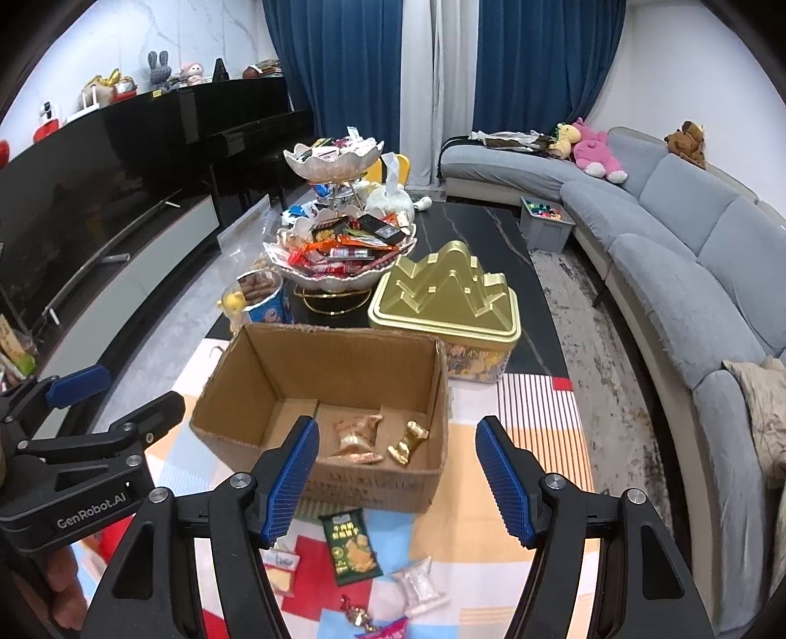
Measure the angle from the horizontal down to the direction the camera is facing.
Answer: Around 42 degrees.
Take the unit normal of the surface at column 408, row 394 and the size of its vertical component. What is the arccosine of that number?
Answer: Around 88 degrees.
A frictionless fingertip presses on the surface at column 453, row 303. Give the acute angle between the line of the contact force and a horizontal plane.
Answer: Around 20 degrees.
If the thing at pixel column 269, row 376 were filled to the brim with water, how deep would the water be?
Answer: Around 14.1 cm.
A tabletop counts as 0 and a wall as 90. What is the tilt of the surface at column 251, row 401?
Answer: Around 89 degrees.
